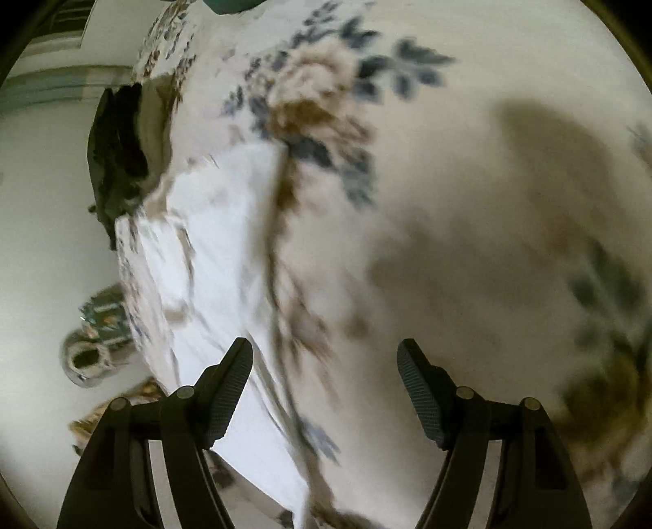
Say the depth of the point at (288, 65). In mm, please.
155mm.

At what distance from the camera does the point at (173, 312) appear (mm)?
346mm.

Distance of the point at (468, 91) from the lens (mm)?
94mm.

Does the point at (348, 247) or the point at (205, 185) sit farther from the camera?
The point at (205, 185).

